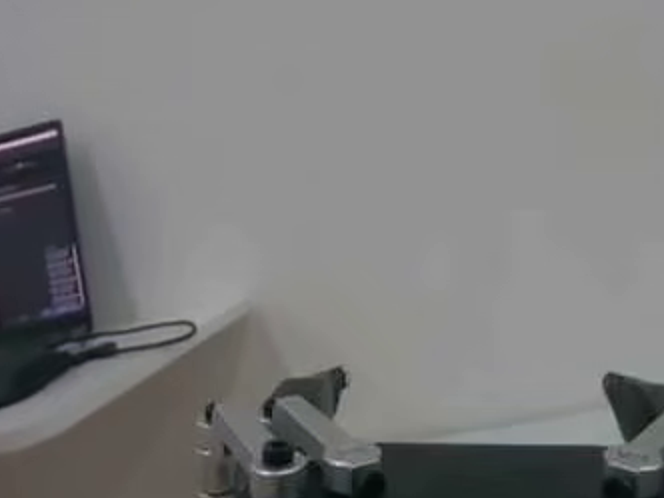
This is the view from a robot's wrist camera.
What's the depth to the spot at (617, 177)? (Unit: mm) The spot at (617, 177) has a depth from the camera of 673 millimetres.
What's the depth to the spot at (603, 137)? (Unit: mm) The spot at (603, 137) has a depth from the camera of 673 millimetres.
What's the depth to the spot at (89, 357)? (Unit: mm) The spot at (89, 357) has a depth from the camera of 674 millimetres.
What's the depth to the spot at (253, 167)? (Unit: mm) The spot at (253, 167) has a depth from the camera of 803 millimetres.
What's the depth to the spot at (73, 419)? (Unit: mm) The spot at (73, 419) has a depth from the camera of 529 millimetres.
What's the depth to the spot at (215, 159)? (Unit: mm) The spot at (215, 159) has a depth from the camera of 818 millimetres.
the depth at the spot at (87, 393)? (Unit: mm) The camera depth at the spot at (87, 393) is 563 millimetres.
